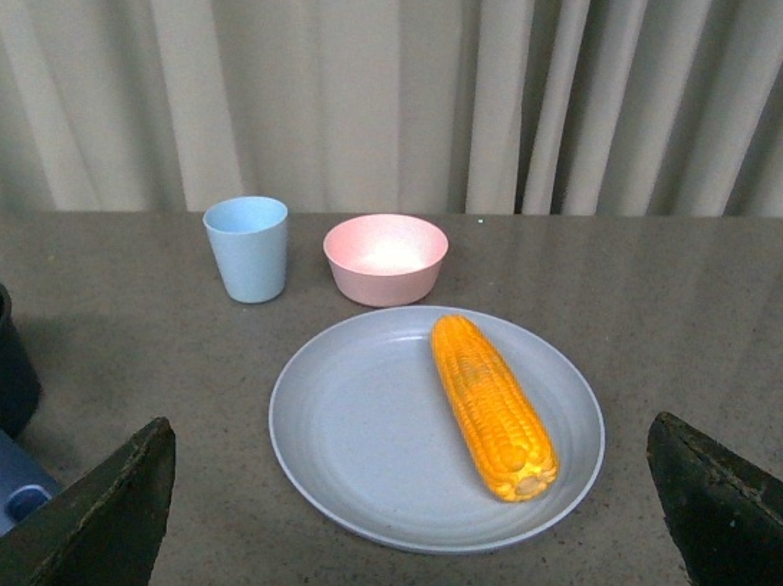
- Someone told to hand over the right one of the corn at (x=513, y=454) and the pot handle at (x=3, y=481), as seen in this photo, gives the corn at (x=513, y=454). Was that wrong?
- No
- Tallying items from right to left across the image, does the pot handle at (x=3, y=481) get tallied before the corn at (x=513, y=454)?
- No
